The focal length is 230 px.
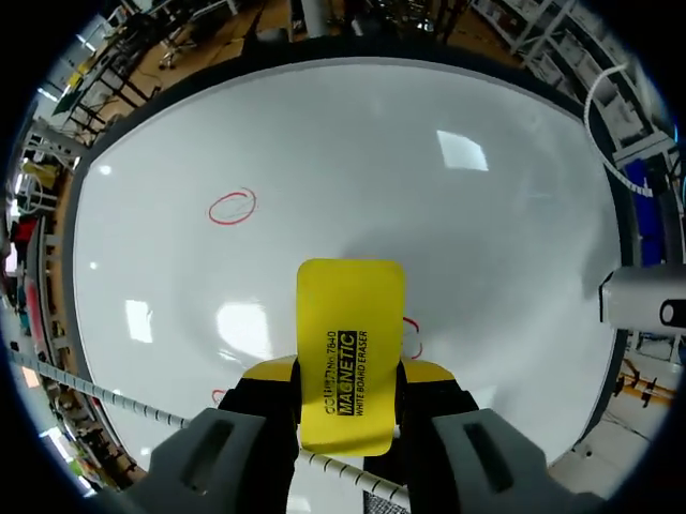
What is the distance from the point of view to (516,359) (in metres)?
0.146

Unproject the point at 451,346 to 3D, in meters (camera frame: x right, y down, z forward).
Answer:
(0.077, 0.063, 0.147)

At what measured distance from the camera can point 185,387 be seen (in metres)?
0.147

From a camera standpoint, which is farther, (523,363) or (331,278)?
(523,363)

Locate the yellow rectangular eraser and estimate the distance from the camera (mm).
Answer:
(351, 311), 92 mm

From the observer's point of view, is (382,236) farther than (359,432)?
Yes

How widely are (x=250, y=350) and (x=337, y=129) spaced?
0.596 ft

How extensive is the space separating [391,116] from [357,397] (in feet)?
0.636

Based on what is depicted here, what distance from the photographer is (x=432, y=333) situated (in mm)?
148

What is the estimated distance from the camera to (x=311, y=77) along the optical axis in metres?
0.157

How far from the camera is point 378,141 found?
15.4 centimetres

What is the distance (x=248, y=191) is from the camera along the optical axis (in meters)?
0.153

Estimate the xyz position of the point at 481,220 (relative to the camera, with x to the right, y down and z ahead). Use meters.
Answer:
(0.103, -0.032, 0.151)

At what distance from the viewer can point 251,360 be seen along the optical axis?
14.8cm

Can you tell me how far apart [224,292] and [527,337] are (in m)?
0.257

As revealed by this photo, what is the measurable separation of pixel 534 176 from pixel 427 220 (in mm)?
135

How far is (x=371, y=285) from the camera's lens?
9.3 centimetres
